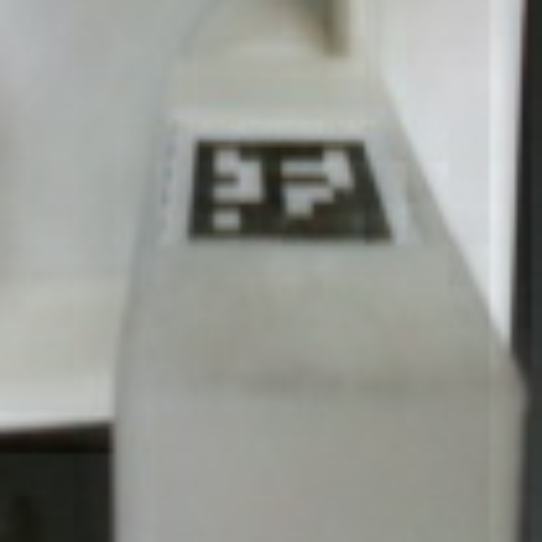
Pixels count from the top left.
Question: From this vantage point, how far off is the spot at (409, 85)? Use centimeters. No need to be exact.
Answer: 12 centimetres.

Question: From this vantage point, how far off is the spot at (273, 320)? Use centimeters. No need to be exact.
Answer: 7 centimetres.

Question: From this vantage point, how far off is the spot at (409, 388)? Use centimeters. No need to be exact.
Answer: 7 centimetres.

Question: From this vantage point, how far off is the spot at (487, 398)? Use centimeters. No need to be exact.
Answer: 7 centimetres.

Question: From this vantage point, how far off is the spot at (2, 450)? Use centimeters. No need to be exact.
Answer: 16 centimetres.

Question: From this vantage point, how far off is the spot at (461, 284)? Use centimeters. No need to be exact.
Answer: 8 centimetres.

